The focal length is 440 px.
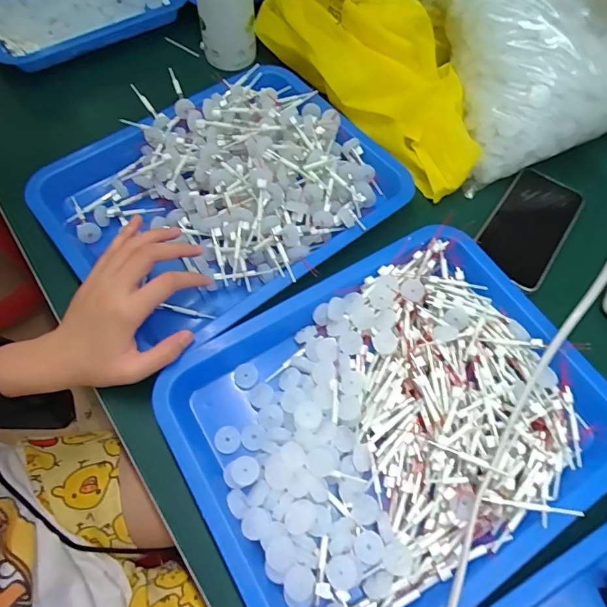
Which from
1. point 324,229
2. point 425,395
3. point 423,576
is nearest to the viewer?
point 423,576

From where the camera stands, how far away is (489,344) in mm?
398

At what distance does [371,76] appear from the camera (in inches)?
19.62

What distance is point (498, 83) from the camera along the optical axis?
46.5 cm

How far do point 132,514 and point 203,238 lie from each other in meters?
0.307

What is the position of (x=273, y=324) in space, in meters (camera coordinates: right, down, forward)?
(-0.027, 0.019, 0.393)

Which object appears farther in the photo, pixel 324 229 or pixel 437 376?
pixel 324 229

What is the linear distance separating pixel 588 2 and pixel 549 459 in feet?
1.506

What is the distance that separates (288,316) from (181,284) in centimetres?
9.7

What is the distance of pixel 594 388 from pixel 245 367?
29.7 cm

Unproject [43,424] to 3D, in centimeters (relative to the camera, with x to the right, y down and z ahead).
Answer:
(-24.2, 11.3, 41.3)

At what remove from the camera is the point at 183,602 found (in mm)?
482

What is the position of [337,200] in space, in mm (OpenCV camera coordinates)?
(36, -108, 464)

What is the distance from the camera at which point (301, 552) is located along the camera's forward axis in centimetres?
31.7

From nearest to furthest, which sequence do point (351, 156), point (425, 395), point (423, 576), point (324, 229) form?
point (423, 576) → point (425, 395) → point (324, 229) → point (351, 156)

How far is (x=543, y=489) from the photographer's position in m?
0.334

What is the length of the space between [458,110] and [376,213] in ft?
0.537

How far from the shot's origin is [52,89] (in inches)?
22.41

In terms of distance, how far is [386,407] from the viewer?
372 mm

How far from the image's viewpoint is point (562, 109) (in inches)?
18.06

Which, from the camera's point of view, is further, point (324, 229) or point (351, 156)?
point (351, 156)

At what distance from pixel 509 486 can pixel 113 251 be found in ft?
1.194
